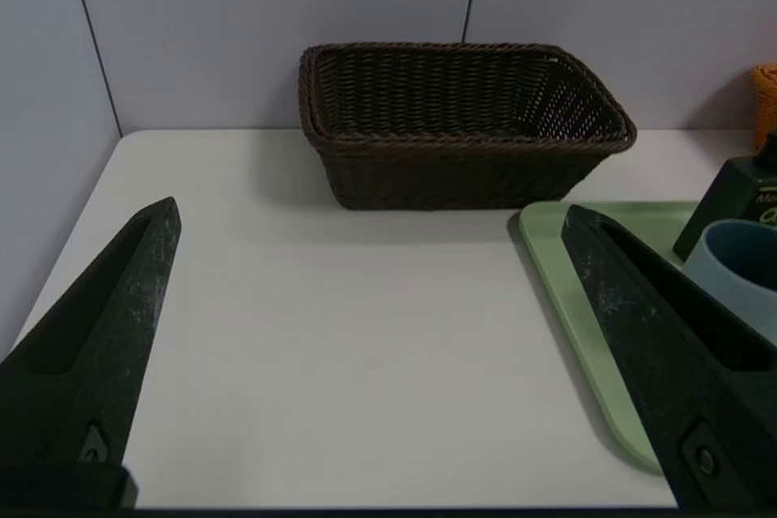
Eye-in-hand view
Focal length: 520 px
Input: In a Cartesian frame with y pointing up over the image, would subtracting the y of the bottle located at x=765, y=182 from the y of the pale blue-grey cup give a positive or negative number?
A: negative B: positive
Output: A: negative
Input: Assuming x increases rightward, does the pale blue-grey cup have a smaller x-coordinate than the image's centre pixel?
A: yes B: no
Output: B: no
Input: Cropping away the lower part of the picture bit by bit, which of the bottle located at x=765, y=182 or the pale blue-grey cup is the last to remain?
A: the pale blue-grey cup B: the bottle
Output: B: the bottle
